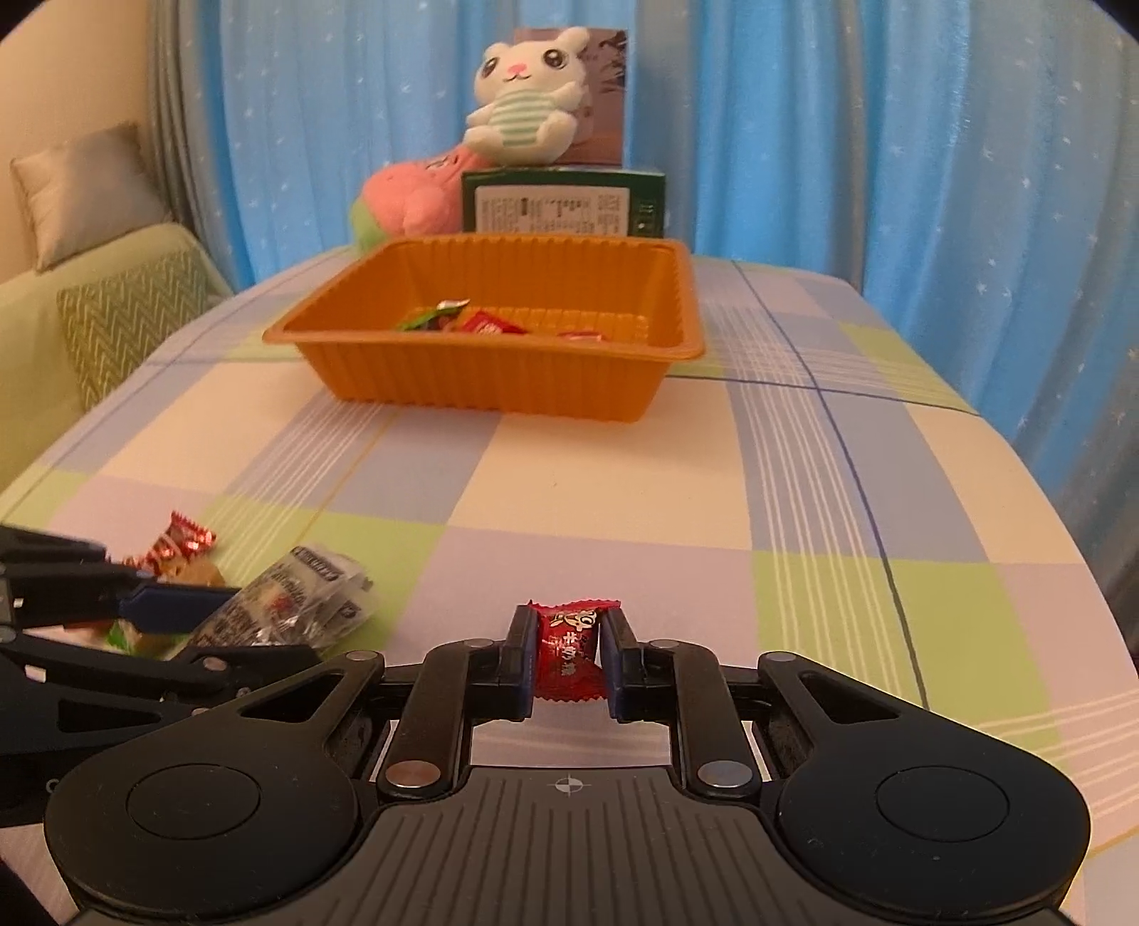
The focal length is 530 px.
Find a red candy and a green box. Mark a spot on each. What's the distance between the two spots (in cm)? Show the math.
Red candy: at (567, 628), depth ≈ 12.7 cm
Green box: at (571, 201), depth ≈ 46.7 cm
Difference across the image ≈ 31.7 cm
Depth difference = 46.7 - 12.7 = 34.0 cm
Total distance = √(difference across the image² + depth difference²) = √(31.7² + 34.0²) = 46.5 cm
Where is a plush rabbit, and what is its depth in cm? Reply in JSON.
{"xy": [527, 85], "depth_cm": 43.1}
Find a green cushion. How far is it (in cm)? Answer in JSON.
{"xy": [136, 316], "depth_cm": 87.0}
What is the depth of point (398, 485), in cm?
27.8
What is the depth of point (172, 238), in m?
1.012
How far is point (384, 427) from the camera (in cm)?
32.2
